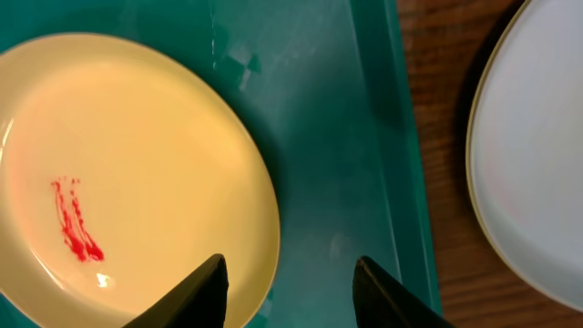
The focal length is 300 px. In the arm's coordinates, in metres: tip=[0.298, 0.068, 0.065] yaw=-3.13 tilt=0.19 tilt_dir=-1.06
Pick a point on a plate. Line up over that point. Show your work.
Plate: pixel (137, 190)
Where the gripper would land: (301, 193)
Gap right in the image: about -0.096 m
Gap up in the image: about -0.002 m
Image right, in the arm's axes = (cos(yaw), sin(yaw)) = (cos(-3.13), sin(-3.13)) = (-1.000, -0.012)
Image up, in the arm's axes = (-sin(yaw), cos(yaw)) = (0.012, -1.000)
Move = gap right * image right + gap up * image up = -0.096 * (-1.000, -0.012) + (-0.002) * (0.012, -1.000) = (0.096, 0.003) m
Target = tip + move = (0.298, 0.068) + (0.096, 0.003) = (0.394, 0.071) m
Length of the move = sqrt(0.096^2 + 0.003^2) = 0.096 m
Lined up already (within 0.02 m)? 0.096 >= 0.02, so no
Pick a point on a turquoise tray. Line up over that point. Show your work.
Turquoise tray: pixel (298, 58)
Where the gripper would land: (301, 193)
Gap right in the image: about -0.003 m
Gap up in the image: about 0.070 m
Image right, in the arm's axes = (cos(yaw), sin(yaw)) = (cos(-3.13), sin(-3.13)) = (-1.000, -0.012)
Image up, in the arm's axes = (-sin(yaw), cos(yaw)) = (0.012, -1.000)
Move = gap right * image right + gap up * image up = -0.003 * (-1.000, -0.012) + 0.070 * (0.012, -1.000) = (0.004, -0.070) m
Target = tip + move = (0.298, 0.068) + (0.004, -0.070) = (0.302, -0.002) m
Length of the move = sqrt(0.004^2 + (-0.070)^2) = 0.070 m
Lined up already (within 0.02 m)? 0.070 >= 0.02, so no
